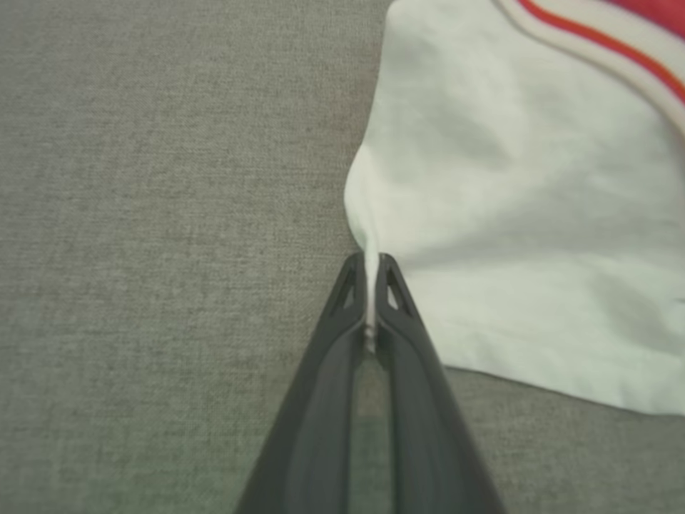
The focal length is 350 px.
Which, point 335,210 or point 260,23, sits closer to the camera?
point 335,210

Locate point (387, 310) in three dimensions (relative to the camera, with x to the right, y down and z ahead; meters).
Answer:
(0.011, 0.013, 0.082)

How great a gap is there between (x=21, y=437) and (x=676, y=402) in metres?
0.180

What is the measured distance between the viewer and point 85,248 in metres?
0.108

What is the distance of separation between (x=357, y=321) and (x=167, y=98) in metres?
0.120

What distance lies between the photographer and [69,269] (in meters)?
0.105

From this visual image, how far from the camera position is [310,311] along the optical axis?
0.102 meters

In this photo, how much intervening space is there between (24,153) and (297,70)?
10.6 cm

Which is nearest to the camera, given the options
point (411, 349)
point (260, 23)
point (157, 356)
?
point (411, 349)

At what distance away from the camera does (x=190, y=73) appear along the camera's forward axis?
142mm

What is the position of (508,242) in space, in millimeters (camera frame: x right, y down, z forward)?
(51, -5, 103)

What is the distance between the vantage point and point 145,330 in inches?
3.89

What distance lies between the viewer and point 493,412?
94 millimetres

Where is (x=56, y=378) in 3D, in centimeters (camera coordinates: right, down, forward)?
(-7.5, 3.2, 9.3)

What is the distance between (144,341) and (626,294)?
0.143 metres

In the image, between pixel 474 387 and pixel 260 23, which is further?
pixel 260 23

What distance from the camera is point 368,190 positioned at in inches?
4.38

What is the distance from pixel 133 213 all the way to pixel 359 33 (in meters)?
0.128

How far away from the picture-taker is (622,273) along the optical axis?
0.103m

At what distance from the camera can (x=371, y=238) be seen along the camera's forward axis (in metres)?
0.102

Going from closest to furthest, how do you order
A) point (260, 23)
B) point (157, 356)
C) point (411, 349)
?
point (411, 349) → point (157, 356) → point (260, 23)

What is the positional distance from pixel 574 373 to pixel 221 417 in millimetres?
99

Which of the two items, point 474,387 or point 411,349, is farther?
point 474,387
